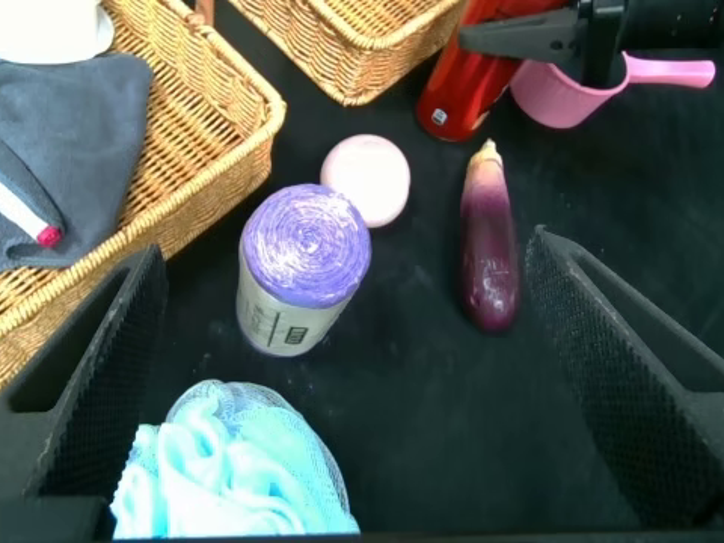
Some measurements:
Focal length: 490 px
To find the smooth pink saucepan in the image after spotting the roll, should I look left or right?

right

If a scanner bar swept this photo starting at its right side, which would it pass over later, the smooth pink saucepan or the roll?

the roll

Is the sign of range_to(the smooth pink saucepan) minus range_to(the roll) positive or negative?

positive

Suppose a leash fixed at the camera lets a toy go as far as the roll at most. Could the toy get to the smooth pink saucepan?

no

